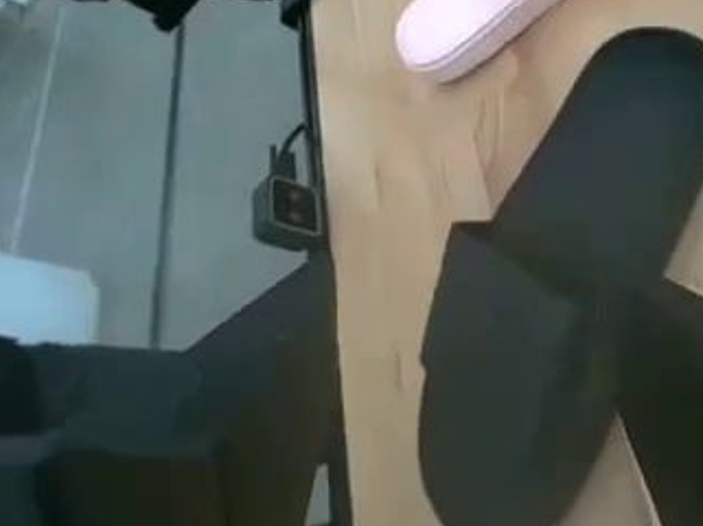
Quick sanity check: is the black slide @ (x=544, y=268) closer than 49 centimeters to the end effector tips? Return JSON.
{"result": true}

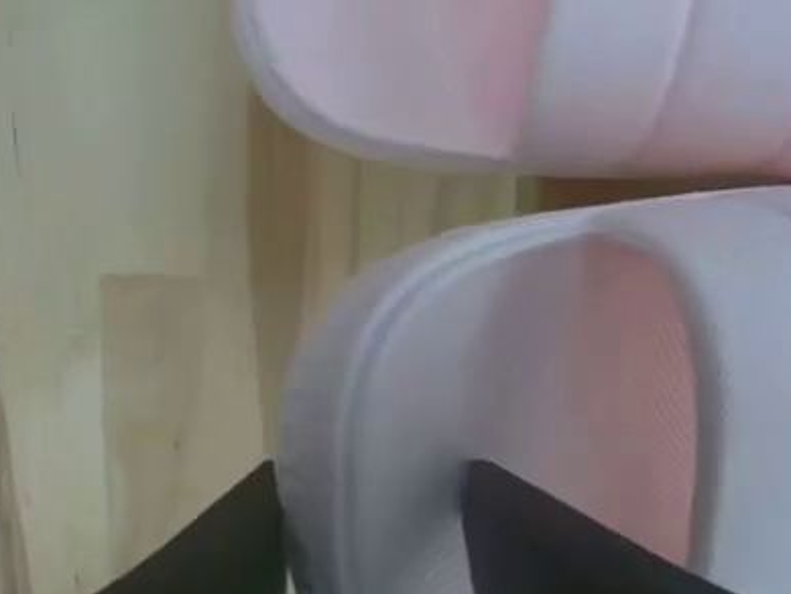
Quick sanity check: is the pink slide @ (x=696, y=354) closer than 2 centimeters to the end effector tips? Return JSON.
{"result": false}

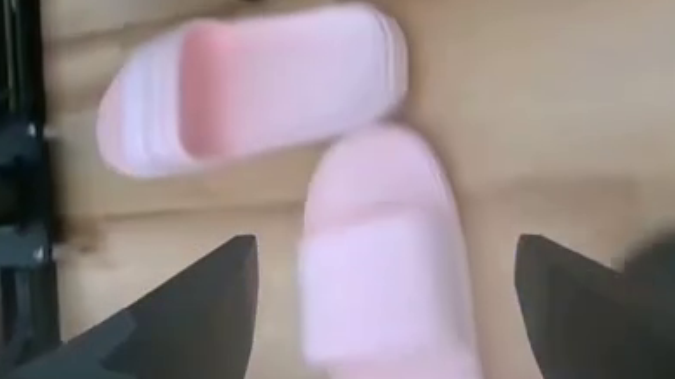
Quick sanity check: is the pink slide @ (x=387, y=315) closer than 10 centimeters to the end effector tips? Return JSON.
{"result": false}

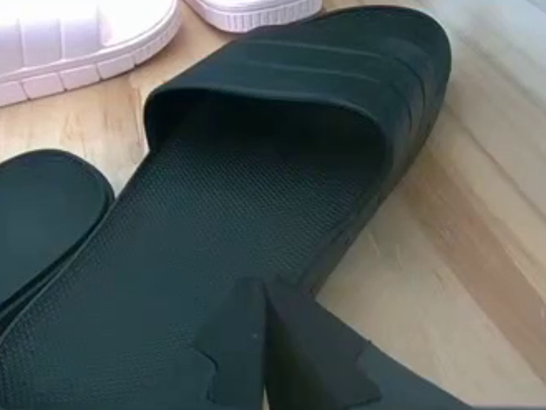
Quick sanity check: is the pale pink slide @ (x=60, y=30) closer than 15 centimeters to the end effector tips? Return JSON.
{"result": false}

